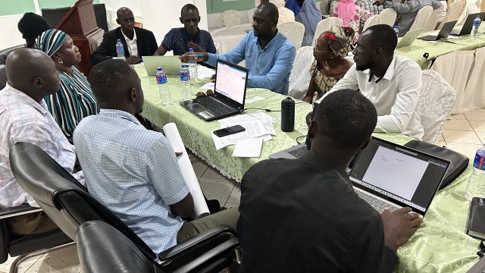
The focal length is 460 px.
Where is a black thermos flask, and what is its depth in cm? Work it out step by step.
Pixel: (287, 114)
Edges: (287, 131), (288, 97)
Size in the image = √((288 − 287)² + (131 − 97)²) = 34 px
Physical size ≈ 16.6 cm
Distance from the camera = focal length × physical size ÷ size in the image = 460 × 16.6 ÷ 34 = 224.6 cm
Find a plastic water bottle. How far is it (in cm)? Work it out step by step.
Pixel: (163, 87)
Edges: (158, 67), (167, 105)
Size in the image = √((167 − 158)² + (105 − 67)²) = 39 px
Physical size ≈ 23.7 cm
Distance from the camera = focal length × physical size ÷ size in the image = 460 × 23.7 ÷ 39 = 279.5 cm
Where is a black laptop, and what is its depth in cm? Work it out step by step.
Pixel: (222, 93)
Edges: (199, 117), (245, 68)
Size in the image = √((245 − 199)² + (117 − 68)²) = 67 px
Physical size ≈ 37.6 cm
Distance from the camera = focal length × physical size ÷ size in the image = 460 × 37.6 ÷ 67 = 258.1 cm
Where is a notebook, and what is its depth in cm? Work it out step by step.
Pixel: (396, 176)
Edges: (352, 170), (440, 182)
Size in the image = √((440 − 352)² + (182 − 170)²) = 89 px
Physical size ≈ 33.2 cm
Distance from the camera = focal length × physical size ÷ size in the image = 460 × 33.2 ÷ 89 = 171.6 cm
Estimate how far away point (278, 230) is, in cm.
134.5
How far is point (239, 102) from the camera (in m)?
2.506
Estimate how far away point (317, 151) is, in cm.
140.2
